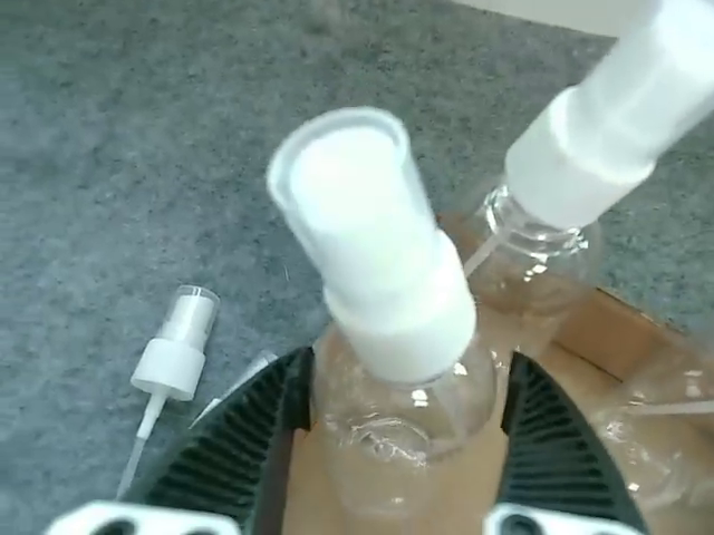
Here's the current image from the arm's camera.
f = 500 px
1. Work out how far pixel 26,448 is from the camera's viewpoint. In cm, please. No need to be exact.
19 cm
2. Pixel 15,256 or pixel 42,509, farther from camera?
pixel 15,256
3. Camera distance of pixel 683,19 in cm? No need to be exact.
7 cm
